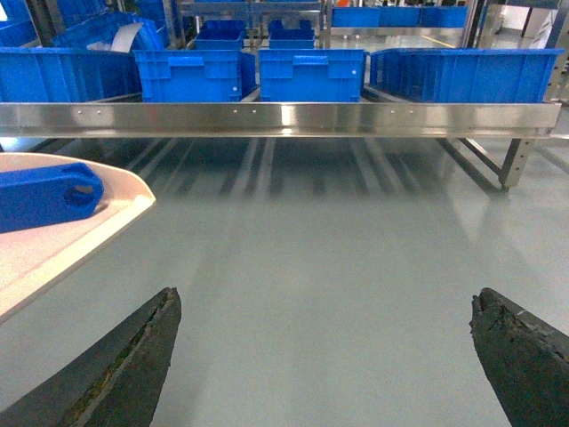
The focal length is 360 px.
the tray at x=62, y=245 left/right of gripper - Left
fingers to the tray at x=62, y=245 forward along the approach axis - 6.0 inches
